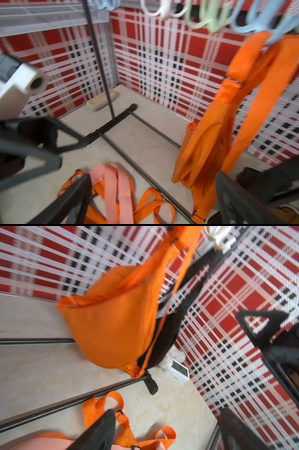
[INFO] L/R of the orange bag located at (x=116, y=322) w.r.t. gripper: left
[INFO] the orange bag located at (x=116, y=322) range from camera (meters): 0.298
